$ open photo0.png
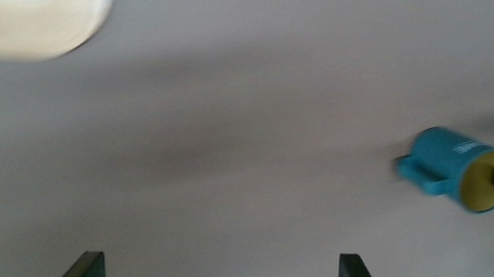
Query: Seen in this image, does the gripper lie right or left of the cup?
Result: left
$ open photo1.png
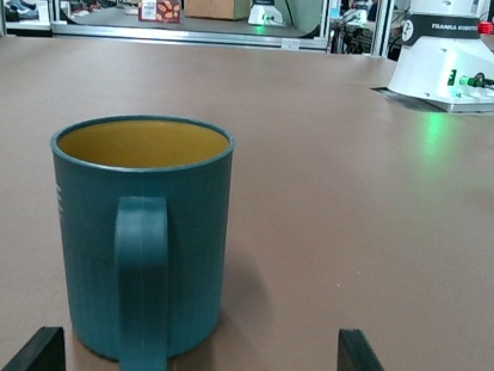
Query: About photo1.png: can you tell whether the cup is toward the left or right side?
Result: left
